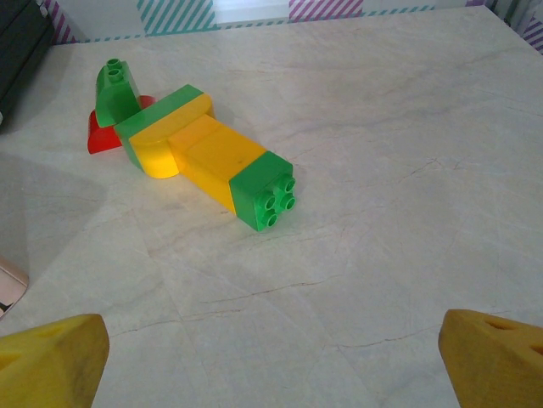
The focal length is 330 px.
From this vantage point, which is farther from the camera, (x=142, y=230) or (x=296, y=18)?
(x=296, y=18)

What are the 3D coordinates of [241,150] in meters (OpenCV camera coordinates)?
(-0.015, -0.032, 0.195)

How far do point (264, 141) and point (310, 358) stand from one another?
15.2 cm

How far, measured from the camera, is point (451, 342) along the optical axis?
8.8 cm

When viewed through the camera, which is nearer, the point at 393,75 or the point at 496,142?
the point at 496,142

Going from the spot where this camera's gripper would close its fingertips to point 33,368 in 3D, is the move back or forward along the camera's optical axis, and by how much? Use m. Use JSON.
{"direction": "back", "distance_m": 0.026}

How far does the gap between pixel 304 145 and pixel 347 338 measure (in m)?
0.136

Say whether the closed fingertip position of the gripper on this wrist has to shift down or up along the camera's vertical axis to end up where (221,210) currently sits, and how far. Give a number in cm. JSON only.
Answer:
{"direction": "up", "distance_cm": 3.2}

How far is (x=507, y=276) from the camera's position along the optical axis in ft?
0.552

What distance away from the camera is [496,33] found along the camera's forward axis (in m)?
0.327

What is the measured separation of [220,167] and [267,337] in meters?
0.093

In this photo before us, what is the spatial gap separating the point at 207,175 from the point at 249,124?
8.1 centimetres

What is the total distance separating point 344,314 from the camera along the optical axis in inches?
6.38

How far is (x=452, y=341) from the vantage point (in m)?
0.088

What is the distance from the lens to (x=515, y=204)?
7.71 inches

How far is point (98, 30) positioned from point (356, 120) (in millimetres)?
334

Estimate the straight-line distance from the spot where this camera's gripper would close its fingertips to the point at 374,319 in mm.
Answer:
86

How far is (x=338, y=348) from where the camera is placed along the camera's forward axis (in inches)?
6.00

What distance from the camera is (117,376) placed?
0.151 meters

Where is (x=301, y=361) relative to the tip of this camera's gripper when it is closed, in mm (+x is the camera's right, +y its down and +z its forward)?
(14, 36, 57)

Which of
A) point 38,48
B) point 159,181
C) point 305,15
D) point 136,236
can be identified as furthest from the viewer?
point 305,15

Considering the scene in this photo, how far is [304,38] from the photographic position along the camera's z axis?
0.346 meters

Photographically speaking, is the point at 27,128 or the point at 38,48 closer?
the point at 27,128

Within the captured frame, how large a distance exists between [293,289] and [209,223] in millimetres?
66

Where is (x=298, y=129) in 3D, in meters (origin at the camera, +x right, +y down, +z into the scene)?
(0.023, -0.057, 0.252)

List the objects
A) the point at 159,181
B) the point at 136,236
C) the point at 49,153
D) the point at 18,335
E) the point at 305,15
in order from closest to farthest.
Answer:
the point at 18,335 < the point at 136,236 < the point at 159,181 < the point at 49,153 < the point at 305,15

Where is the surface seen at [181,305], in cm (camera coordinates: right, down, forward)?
(-4.4, 5.1, 17.1)
